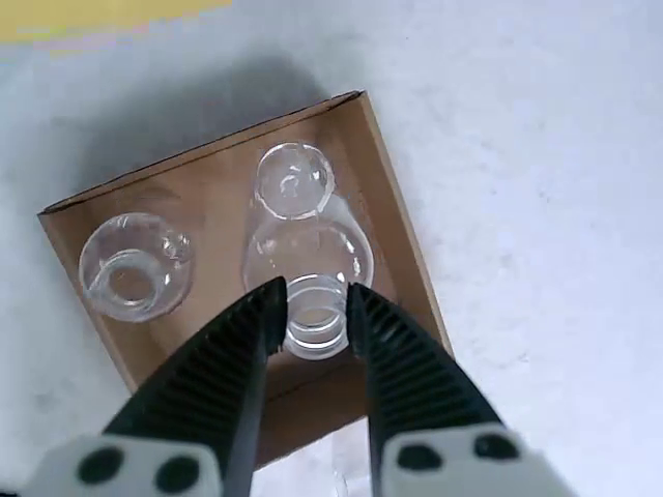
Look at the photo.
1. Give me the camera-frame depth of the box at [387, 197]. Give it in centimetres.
24.8 centimetres.
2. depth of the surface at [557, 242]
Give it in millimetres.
318 millimetres.
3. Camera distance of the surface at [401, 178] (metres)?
0.286 metres.
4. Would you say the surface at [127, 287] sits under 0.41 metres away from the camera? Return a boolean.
True
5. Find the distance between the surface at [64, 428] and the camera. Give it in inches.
10.3 inches.
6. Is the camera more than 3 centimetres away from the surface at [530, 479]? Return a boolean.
True
